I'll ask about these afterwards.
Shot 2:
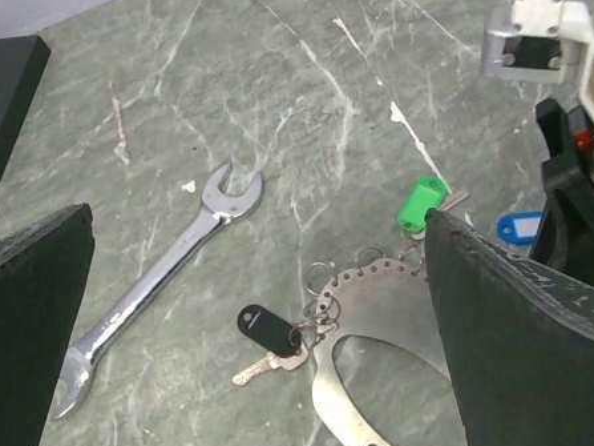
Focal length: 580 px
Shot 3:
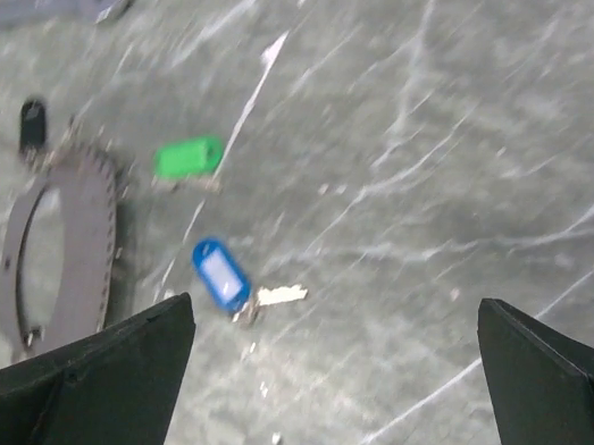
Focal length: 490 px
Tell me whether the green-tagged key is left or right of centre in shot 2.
Right
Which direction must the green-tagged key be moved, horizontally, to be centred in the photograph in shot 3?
Right
